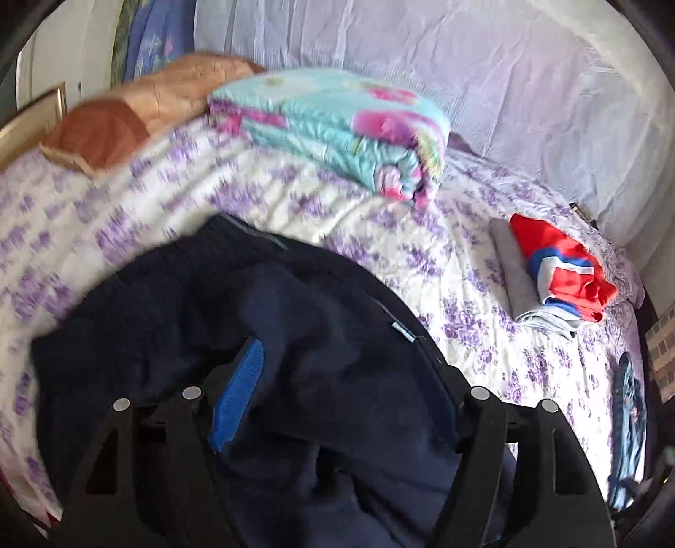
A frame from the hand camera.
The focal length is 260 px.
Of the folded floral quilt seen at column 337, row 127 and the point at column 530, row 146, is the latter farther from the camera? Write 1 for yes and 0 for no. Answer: 1
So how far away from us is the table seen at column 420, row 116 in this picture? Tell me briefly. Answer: I can't tell, because I don't see any table.
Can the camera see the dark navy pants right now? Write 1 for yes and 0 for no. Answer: 1
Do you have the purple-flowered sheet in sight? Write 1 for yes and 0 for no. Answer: 1
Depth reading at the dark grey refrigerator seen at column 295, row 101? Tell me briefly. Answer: I can't tell, because I don't see any dark grey refrigerator.
